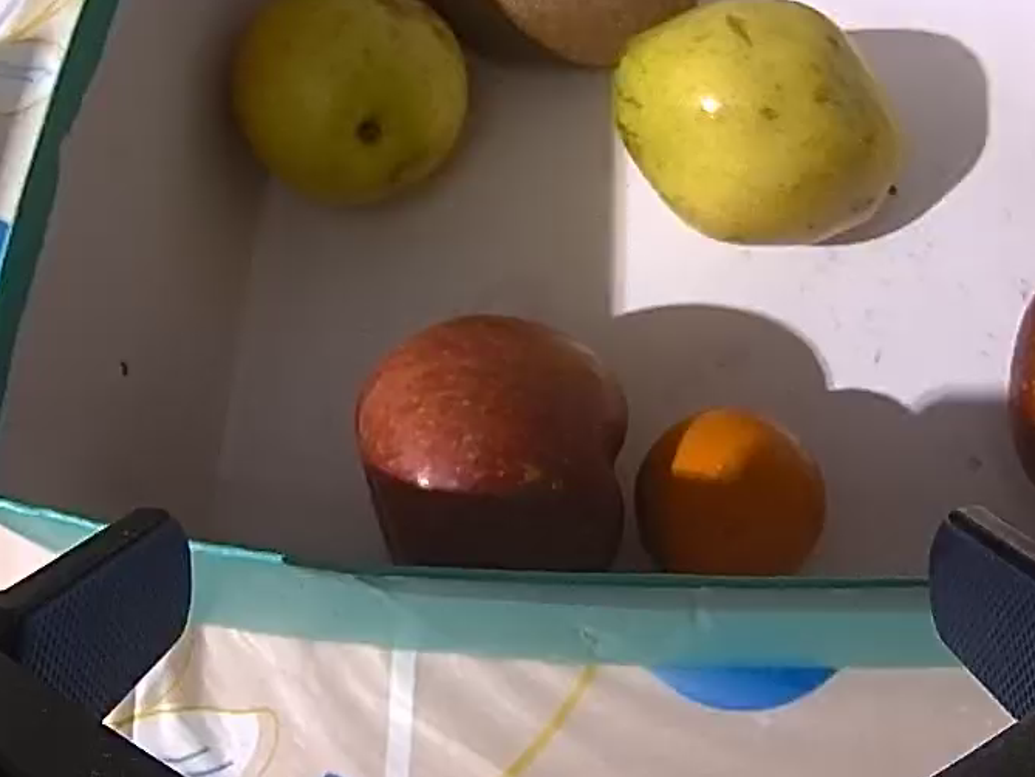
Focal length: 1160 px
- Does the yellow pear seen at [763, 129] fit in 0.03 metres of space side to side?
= No.
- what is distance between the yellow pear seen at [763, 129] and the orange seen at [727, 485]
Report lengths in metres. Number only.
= 0.080
